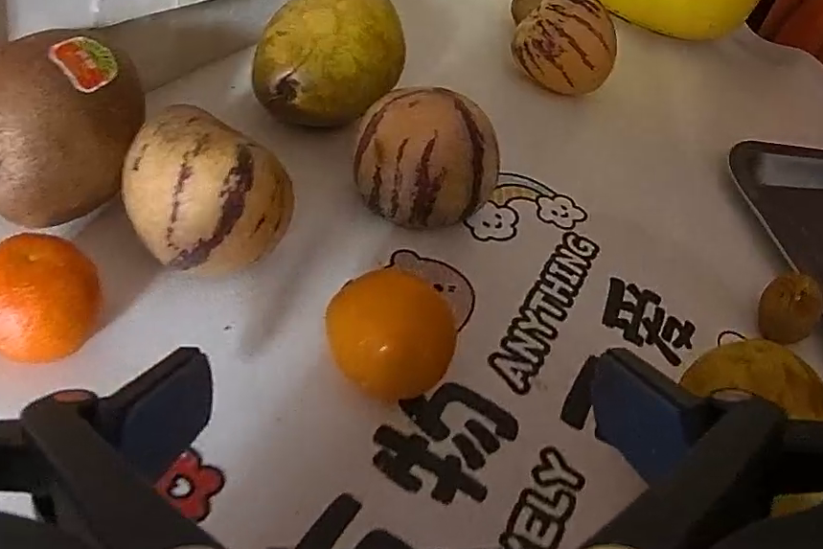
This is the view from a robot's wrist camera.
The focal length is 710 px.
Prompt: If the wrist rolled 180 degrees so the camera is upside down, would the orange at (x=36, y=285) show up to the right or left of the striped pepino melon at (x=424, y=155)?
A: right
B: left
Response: A: right

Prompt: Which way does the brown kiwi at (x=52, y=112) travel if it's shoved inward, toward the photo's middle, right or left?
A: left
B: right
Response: B: right

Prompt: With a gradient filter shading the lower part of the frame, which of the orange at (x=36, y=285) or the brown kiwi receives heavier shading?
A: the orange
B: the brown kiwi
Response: A: the orange

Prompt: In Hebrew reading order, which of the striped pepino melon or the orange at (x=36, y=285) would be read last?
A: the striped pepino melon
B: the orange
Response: B: the orange

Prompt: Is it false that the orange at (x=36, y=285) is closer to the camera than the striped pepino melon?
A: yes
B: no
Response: B: no

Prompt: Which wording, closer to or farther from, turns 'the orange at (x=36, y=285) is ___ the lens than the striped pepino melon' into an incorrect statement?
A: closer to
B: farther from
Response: B: farther from

